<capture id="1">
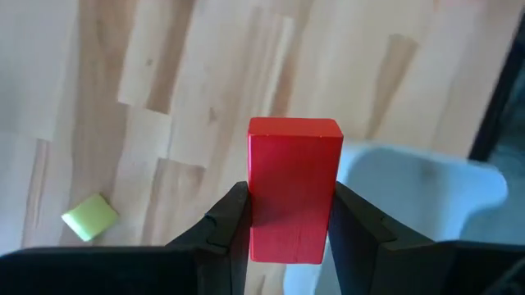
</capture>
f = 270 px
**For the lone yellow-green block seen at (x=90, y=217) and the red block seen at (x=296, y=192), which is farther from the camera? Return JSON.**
{"result": "lone yellow-green block"}

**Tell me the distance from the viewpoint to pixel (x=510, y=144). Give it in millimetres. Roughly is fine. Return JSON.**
{"result_mm": 290}

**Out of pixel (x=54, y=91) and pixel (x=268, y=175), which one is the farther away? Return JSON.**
{"result": "pixel (x=54, y=91)"}

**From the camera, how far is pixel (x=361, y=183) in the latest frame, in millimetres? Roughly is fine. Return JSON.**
{"result_mm": 276}

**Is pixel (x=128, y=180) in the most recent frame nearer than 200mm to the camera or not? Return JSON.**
{"result": false}

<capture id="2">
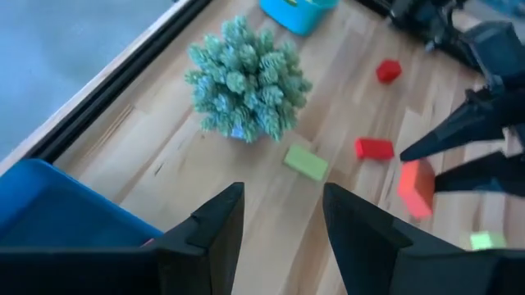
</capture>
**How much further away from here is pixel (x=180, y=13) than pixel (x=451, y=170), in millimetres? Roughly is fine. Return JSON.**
{"result_mm": 198}

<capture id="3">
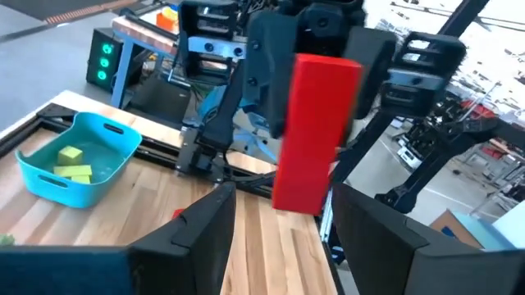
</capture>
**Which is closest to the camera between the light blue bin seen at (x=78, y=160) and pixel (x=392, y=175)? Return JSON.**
{"result": "light blue bin seen at (x=78, y=160)"}

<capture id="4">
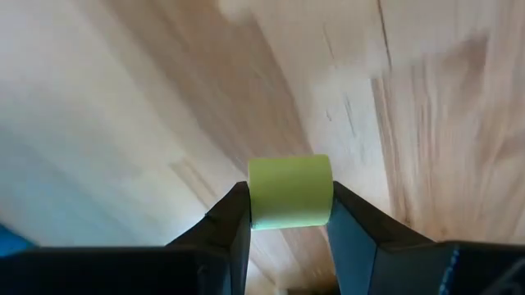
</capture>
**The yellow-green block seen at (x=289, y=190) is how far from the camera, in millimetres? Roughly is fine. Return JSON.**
{"result_mm": 93}

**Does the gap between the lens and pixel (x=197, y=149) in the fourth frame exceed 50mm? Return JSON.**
{"result": true}

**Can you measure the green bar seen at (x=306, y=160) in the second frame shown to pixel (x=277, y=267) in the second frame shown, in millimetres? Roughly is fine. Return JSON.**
{"result_mm": 150}

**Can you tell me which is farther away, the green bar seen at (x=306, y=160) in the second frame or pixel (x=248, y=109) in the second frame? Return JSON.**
{"result": "green bar seen at (x=306, y=160) in the second frame"}

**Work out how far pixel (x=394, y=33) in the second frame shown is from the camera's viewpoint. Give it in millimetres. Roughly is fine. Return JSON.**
{"result_mm": 575}

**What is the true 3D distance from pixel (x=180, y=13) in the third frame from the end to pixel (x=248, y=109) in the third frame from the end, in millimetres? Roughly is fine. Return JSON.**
{"result_mm": 258}

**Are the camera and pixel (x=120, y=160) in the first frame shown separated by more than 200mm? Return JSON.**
{"result": true}

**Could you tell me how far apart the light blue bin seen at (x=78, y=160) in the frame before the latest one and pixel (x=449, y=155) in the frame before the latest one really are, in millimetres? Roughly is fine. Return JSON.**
{"result_mm": 875}

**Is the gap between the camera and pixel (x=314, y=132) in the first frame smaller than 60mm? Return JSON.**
{"result": false}

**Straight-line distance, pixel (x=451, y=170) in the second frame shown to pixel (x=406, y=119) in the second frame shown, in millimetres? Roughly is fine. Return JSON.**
{"result_mm": 275}

